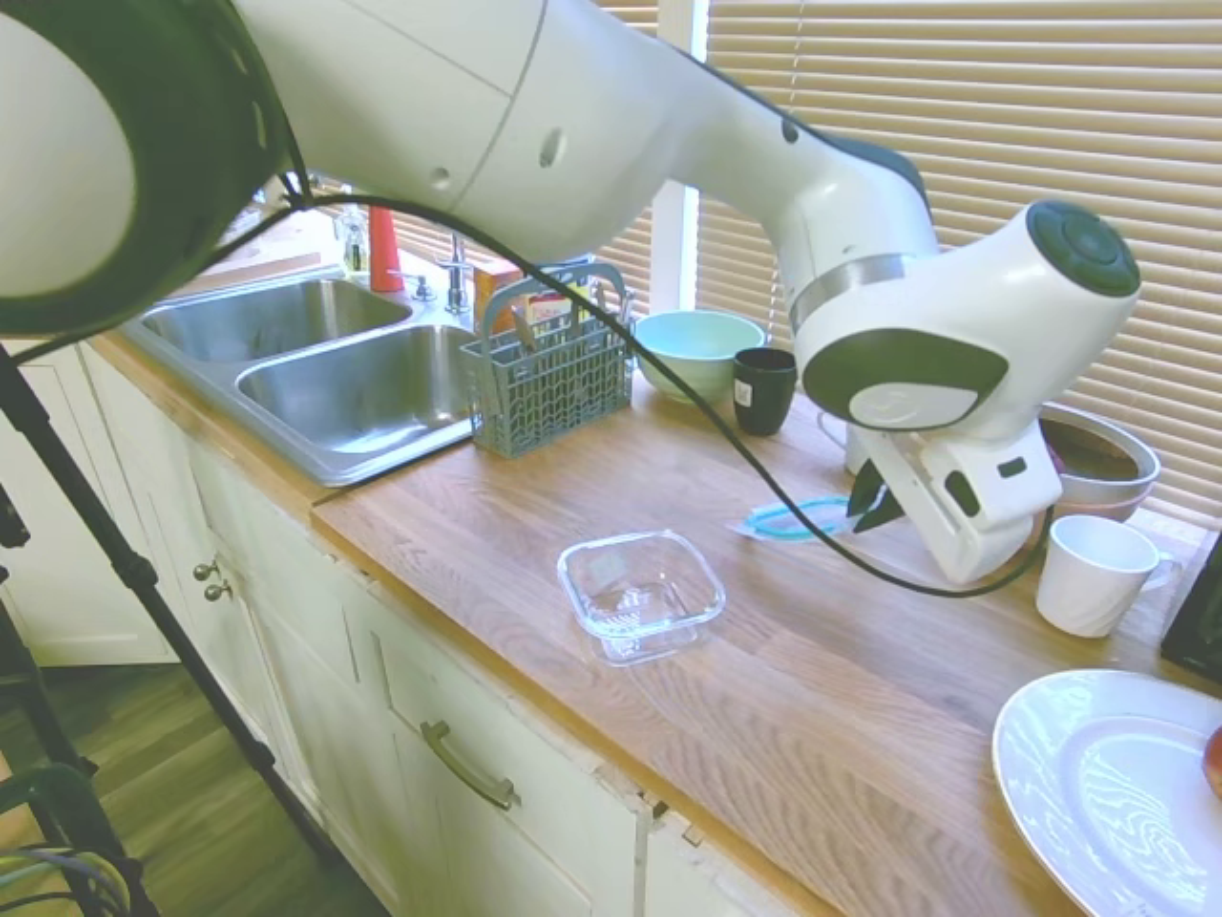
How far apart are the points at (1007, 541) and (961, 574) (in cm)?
4.7
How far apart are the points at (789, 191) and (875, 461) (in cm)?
25.6
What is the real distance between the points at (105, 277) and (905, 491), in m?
0.524
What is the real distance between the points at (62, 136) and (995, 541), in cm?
51.6
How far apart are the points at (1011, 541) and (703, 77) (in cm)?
35.6
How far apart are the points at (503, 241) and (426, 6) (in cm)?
8.6
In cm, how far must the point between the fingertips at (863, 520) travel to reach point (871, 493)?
5.3
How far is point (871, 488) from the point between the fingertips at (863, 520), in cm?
5.8
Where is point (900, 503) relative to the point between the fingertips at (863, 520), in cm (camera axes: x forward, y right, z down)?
-8.1, 0.2, -2.0
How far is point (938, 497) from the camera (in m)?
0.542
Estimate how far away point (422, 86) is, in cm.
25.2
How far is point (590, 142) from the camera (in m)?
0.275
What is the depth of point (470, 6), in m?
0.248
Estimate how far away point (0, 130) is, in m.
0.173
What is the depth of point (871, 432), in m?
0.596
